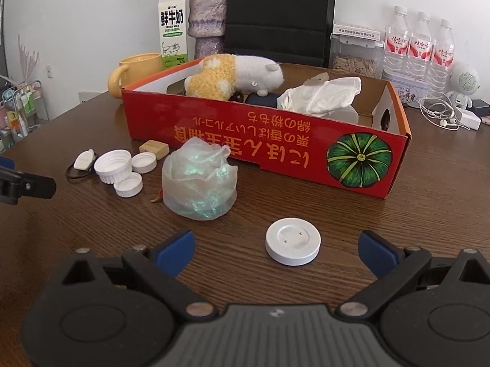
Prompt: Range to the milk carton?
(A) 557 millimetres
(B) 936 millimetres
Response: A

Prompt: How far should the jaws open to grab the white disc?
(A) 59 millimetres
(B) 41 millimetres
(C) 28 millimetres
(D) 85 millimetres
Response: B

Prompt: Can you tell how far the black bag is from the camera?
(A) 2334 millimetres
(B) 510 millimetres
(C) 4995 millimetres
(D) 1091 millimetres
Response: B

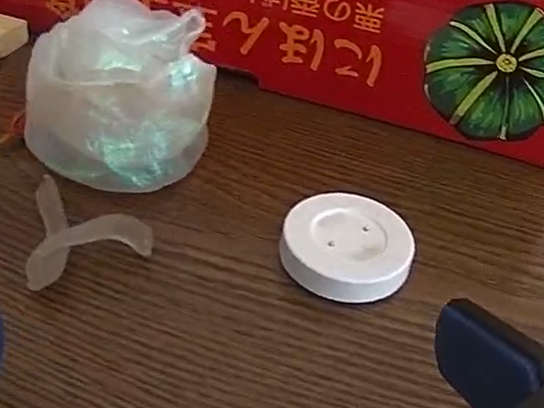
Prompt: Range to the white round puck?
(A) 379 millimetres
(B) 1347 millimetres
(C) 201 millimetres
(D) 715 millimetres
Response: C

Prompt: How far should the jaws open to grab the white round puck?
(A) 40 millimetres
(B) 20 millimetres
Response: A

